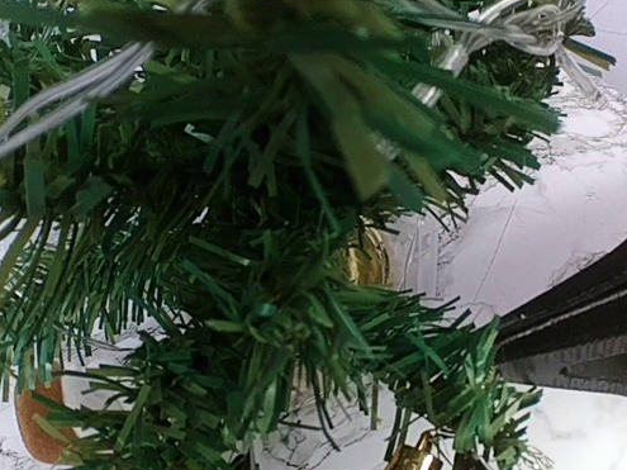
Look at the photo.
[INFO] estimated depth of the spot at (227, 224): 8.0 centimeters
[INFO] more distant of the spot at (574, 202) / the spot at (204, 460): the spot at (574, 202)
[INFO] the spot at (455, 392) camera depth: 8.2 centimeters
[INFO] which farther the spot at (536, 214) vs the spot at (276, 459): the spot at (536, 214)
